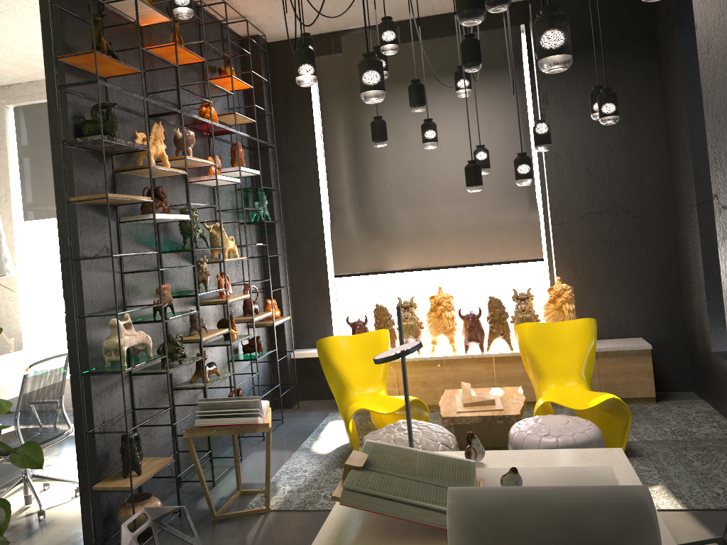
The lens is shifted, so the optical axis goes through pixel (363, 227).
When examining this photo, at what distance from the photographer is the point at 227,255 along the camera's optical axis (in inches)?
227

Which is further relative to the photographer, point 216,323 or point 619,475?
point 216,323

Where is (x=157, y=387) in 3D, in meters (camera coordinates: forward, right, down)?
(4.42, -1.45, 1.13)

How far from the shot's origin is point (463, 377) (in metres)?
5.86

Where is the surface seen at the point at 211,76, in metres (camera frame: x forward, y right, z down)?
(5.79, -1.41, -1.38)

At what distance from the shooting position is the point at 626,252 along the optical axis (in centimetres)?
593

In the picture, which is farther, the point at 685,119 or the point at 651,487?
the point at 685,119

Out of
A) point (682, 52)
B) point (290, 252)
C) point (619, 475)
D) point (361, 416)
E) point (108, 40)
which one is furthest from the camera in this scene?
point (290, 252)

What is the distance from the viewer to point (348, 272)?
22.0 ft

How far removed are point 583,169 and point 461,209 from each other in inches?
49.1

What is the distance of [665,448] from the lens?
446cm

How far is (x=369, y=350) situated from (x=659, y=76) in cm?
370

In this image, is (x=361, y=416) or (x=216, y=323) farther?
(x=361, y=416)

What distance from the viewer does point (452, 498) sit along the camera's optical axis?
161 centimetres

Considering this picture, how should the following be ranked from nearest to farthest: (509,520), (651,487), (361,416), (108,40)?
(509,520) → (651,487) → (108,40) → (361,416)

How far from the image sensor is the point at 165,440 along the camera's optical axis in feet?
14.6

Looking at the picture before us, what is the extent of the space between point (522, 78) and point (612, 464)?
15.9ft

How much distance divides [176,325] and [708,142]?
13.3 feet

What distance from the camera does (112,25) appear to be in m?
4.15

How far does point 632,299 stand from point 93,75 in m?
4.96

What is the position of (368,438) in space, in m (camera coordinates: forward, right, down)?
(2.20, 0.02, 0.74)

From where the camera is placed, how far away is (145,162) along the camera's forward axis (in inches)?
179

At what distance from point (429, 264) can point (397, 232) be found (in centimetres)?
47
